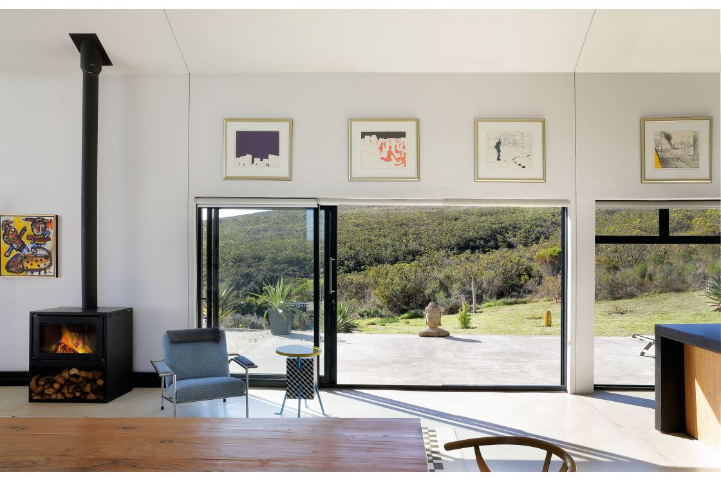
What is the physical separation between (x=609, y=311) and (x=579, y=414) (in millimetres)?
1421

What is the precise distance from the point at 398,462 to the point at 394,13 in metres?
4.08

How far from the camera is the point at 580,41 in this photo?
4.93 meters

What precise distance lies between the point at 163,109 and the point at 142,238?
139 centimetres

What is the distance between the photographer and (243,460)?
178 cm

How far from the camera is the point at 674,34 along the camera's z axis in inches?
190

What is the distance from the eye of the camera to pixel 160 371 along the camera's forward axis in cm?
408

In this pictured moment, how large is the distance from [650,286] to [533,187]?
170 centimetres

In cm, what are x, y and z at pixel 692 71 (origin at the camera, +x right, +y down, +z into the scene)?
(340, -172, 516)

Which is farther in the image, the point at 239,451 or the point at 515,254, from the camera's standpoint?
the point at 515,254

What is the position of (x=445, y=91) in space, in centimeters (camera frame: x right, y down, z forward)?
(89, -157, 531)

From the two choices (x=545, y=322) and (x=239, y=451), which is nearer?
(x=239, y=451)

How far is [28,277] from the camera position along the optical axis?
17.7 feet

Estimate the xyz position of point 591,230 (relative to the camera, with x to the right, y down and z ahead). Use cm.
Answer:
(242, -11, 527)

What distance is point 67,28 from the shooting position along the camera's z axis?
4.85m

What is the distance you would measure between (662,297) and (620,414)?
5.34 feet

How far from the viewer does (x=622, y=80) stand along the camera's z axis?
5230 millimetres

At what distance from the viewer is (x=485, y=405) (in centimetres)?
479

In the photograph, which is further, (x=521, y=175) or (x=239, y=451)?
(x=521, y=175)

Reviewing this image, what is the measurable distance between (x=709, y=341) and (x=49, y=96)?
6.47 metres

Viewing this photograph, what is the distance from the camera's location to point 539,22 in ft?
15.5
